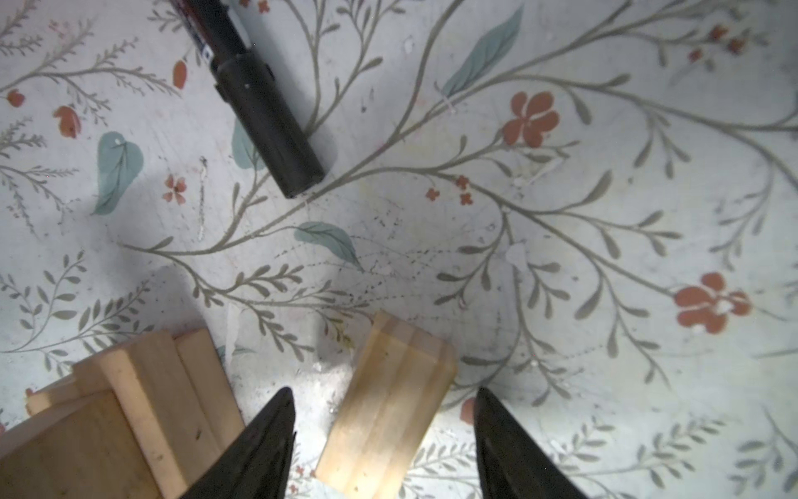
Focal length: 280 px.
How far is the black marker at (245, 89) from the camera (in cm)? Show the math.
Physical span ≈ 1.6 cm
Opposite edges: (226, 101), (272, 75)
Apparent span = √((272 − 226)² + (101 − 75)²) = 53 px
Distance = focal length × physical span / apparent span = 280 × 1.6 / 53 = 8.5 cm
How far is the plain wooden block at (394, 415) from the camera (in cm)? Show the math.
Physical span ≈ 2.8 cm
Opposite edges: (345, 396), (427, 428)
Apparent span = √((427 − 345)² + (428 − 396)²) = 88 px
Distance = focal length × physical span / apparent span = 280 × 2.8 / 88 = 8.9 cm
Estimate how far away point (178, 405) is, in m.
0.095
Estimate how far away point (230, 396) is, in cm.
11.6
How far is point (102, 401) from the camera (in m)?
0.085
